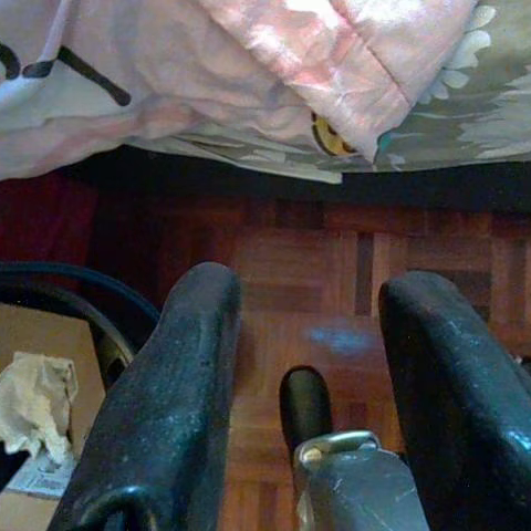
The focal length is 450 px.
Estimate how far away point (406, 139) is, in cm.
37.1
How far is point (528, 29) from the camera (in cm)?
27.1
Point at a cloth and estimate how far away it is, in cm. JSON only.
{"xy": [21, 406], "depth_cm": 51.5}
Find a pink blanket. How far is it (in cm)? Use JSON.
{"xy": [35, 85], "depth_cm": 28.2}
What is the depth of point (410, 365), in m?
0.08
